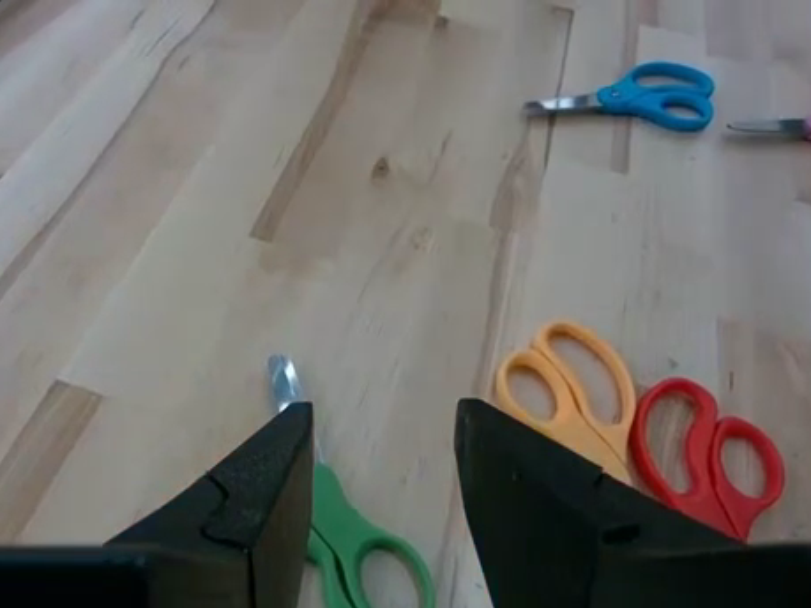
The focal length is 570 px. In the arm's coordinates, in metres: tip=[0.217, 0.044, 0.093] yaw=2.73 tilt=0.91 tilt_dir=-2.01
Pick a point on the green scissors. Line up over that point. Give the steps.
Green scissors: at (347, 538)
Spot straight below the gripper: (353, 540)
Offset right in the image ~ -0.002 m
Offset up in the image ~ 0.000 m
Image right, in the arm's axes = (cos(yaw), sin(yaw)) = (cos(2.73), sin(2.73)) = (-0.916, 0.400)
Image up, in the arm's axes = (-sin(yaw), cos(yaw)) = (-0.400, -0.916)
Move = offset right * image right + offset up * image up = -0.002 * (-0.916, 0.400) + 0.000 * (-0.400, -0.916) = (0.002, -0.001) m
New position = tip + move = (0.217, 0.044) + (0.002, -0.001) = (0.219, 0.043) m
Length of the move = sqrt(0.002**2 + (-0.001)**2) = 0.002 m
Lined up already (within 0.02 m)? 0.002 < 0.02, so yes
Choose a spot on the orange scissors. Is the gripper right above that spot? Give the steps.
Orange scissors: at (594, 435)
Spot straight below the gripper: (353, 540)
Offset right in the image ~ 0.095 m
Offset up in the image ~ 0.039 m
Image right, in the arm's axes = (cos(yaw), sin(yaw)) = (cos(2.73), sin(2.73)) = (-0.916, 0.400)
Image up, in the arm's axes = (-sin(yaw), cos(yaw)) = (-0.400, -0.916)
Move = offset right * image right + offset up * image up = 0.095 * (-0.916, 0.400) + 0.039 * (-0.400, -0.916) = (-0.103, 0.002) m
New position = tip + move = (0.217, 0.044) + (-0.103, 0.002) = (0.114, 0.046) m
Length of the move = sqrt((-0.103)**2 + 0.002**2) = 0.103 m
Lined up (within 0.02 m)? 0.103 >= 0.02, so no
